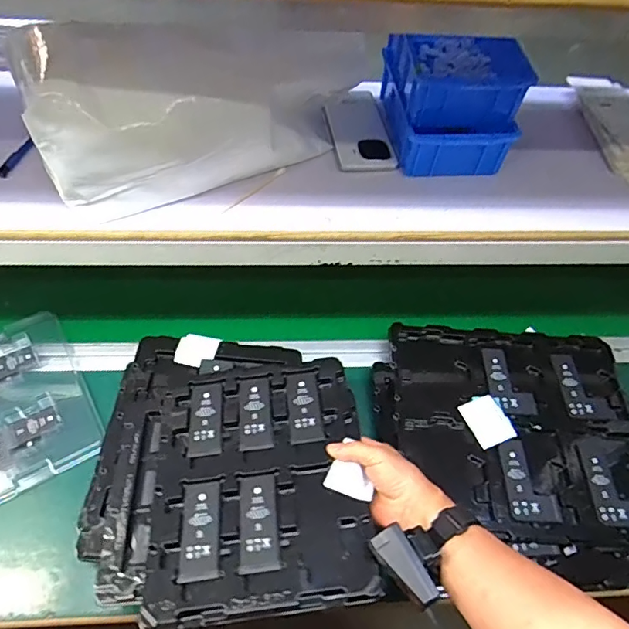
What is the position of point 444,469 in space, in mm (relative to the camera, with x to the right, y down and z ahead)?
(159, 189, 613)

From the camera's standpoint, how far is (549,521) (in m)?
0.58

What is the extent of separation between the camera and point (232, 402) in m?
0.60

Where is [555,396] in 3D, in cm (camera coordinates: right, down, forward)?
(32.4, 11.1, 67.7)

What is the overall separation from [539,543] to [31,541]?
576 millimetres

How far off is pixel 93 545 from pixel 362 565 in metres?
0.28

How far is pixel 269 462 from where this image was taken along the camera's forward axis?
1.782 feet

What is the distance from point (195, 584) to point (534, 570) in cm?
29.7

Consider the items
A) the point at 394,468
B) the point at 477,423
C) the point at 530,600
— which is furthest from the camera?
the point at 477,423

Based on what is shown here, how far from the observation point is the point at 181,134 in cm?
48.4

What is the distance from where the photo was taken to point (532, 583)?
0.40m

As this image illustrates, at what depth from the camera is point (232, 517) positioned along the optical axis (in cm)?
50.6

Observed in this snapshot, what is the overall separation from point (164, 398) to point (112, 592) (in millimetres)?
209

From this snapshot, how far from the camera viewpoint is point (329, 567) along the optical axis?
0.47 metres

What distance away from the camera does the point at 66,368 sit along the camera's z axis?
2.221ft

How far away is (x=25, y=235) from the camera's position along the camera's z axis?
1.756 feet

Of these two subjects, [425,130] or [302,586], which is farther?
[425,130]

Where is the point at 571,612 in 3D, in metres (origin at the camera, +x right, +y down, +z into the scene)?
(0.192, 0.222, 0.376)

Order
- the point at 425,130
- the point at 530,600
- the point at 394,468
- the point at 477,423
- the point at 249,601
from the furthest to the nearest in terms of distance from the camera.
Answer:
the point at 477,423, the point at 425,130, the point at 394,468, the point at 249,601, the point at 530,600

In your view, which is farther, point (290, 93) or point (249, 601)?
point (290, 93)

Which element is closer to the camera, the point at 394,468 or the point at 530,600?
the point at 530,600

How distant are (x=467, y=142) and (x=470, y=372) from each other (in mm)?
306

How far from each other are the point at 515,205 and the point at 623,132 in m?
0.24
